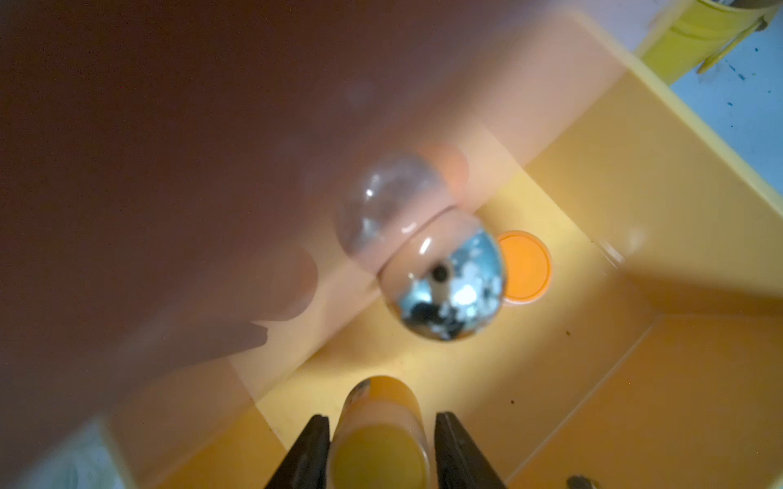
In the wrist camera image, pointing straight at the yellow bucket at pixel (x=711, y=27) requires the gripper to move up.
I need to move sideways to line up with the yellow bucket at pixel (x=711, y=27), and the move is 8.1 in right.
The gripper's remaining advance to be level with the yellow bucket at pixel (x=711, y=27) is 6.1 in.
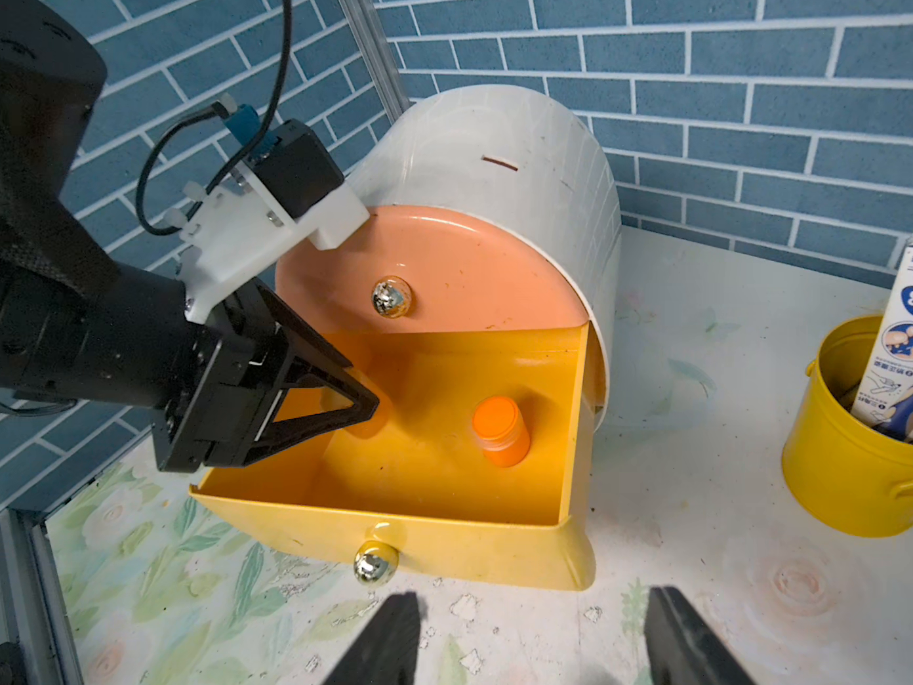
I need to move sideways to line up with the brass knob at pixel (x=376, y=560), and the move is 3.0 in left.
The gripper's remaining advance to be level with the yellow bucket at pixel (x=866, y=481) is 6.0 in.
